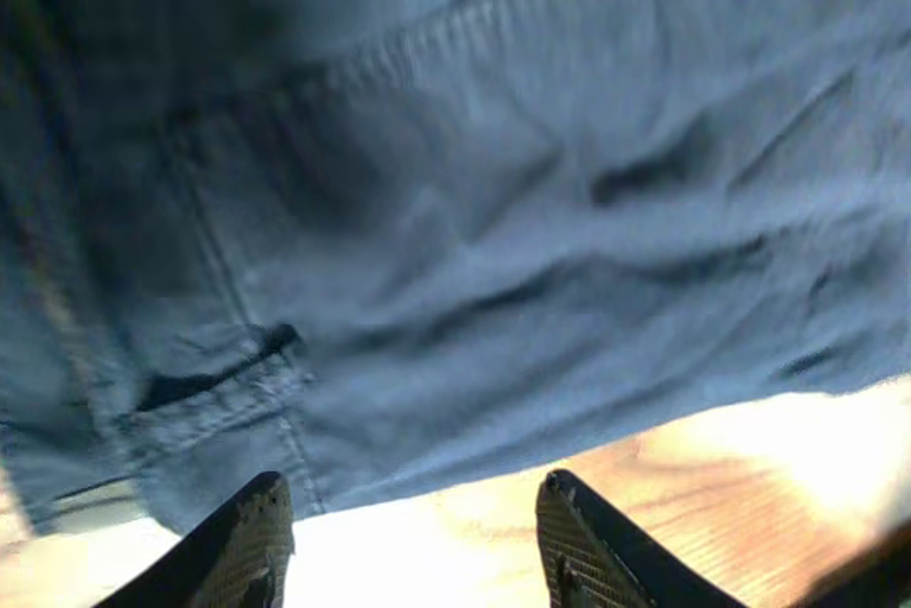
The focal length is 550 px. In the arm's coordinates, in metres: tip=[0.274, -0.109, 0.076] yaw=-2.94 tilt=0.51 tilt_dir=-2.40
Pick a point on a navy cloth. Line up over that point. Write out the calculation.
Navy cloth: pixel (383, 244)
Spot straight below the gripper: (291, 359)
Offset right in the picture: about 0.030 m
Offset up in the picture: about 0.036 m
Picture right, in the arm's axes = (cos(yaw), sin(yaw)) = (cos(-2.94), sin(-2.94)) = (-0.980, -0.200)
Picture up, in the arm's axes = (-sin(yaw), cos(yaw)) = (0.200, -0.980)
Move = offset right * picture right + offset up * picture up = 0.030 * (-0.980, -0.200) + 0.036 * (0.200, -0.980) = (-0.022, -0.041) m
Goal = tip + move = (0.274, -0.109) + (-0.022, -0.041) = (0.252, -0.150) m
Distance to move = sqrt((-0.022)^2 + (-0.041)^2) = 0.047 m
Lined up before moving (within 0.02 m)? 0.047 >= 0.02, so no
